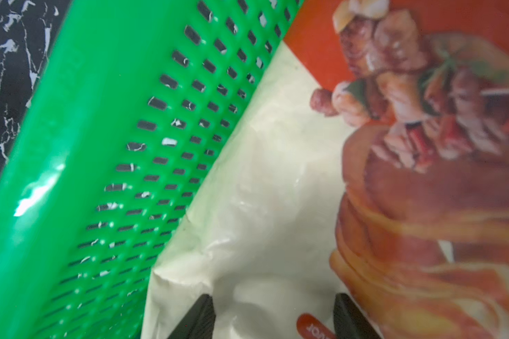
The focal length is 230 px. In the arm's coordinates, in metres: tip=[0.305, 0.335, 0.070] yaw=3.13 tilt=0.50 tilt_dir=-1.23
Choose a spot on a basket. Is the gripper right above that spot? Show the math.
Basket: pixel (170, 37)
Spot straight below the gripper: (276, 305)
Offset right in the image ≈ -0.026 m
Offset up in the image ≈ 0.089 m
Image right, in the arm's axes = (cos(yaw), sin(yaw)) = (cos(3.13), sin(3.13)) = (-1.000, 0.012)
Image up, in the arm's axes = (-sin(yaw), cos(yaw)) = (-0.012, -1.000)
Move = offset right × image right + offset up × image up = -0.026 × (-1.000, 0.012) + 0.089 × (-0.012, -1.000) = (0.025, -0.089) m
New position = tip + move = (0.305, 0.335) + (0.025, -0.089) = (0.330, 0.246) m
Length of the move = √(0.025² + (-0.089)²) = 0.092 m
Lined up (within 0.02 m)? 0.092 ≥ 0.02, so no
